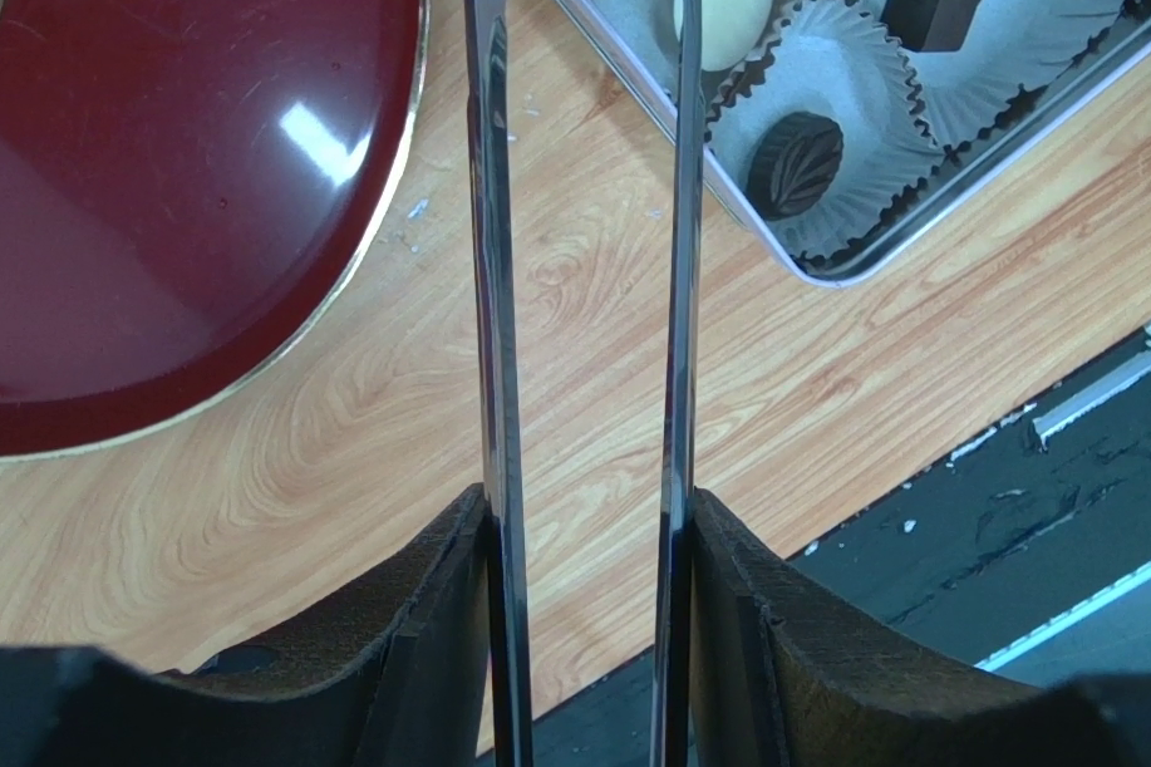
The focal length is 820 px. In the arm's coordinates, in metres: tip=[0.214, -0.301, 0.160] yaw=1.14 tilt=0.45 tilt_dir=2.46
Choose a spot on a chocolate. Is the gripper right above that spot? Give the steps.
Chocolate: pixel (919, 8)
Spot straight below the gripper: (541, 275)
Offset right in the picture ≈ 0.107 m
Offset up in the picture ≈ 0.086 m
Picture right, in the arm's axes = (cos(yaw), sin(yaw)) = (cos(1.14), sin(1.14)) = (0.418, 0.909)
Picture up, in the arm's axes = (-sin(yaw), cos(yaw)) = (-0.909, 0.418)
Move = offset right × picture right + offset up × picture up = 0.107 × (0.418, 0.909) + 0.086 × (-0.909, 0.418) = (-0.033, 0.133) m
Target = tip + move = (0.214, -0.301) + (-0.033, 0.133) = (0.181, -0.168) m
Length of the move = √((-0.033)² + 0.133²) = 0.137 m
Lined up (within 0.02 m)? 0.137 ≥ 0.02, so no
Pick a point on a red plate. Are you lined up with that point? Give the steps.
Red plate: pixel (94, 123)
Spot straight below the gripper: (541, 275)
Offset right in the picture ≈ -0.134 m
Offset up in the picture ≈ 0.052 m
Picture right, in the arm's axes = (cos(yaw), sin(yaw)) = (cos(1.14), sin(1.14)) = (0.418, 0.909)
Picture up, in the arm's axes = (-sin(yaw), cos(yaw)) = (-0.909, 0.418)
Move = offset right × picture right + offset up × picture up = -0.134 × (0.418, 0.909) + 0.052 × (-0.909, 0.418) = (-0.103, -0.100) m
Target = tip + move = (0.214, -0.301) + (-0.103, -0.100) = (0.111, -0.401) m
Length of the move = √((-0.103)² + (-0.100)²) = 0.144 m
Lined up (within 0.02 m)? 0.144 ≥ 0.02, so no
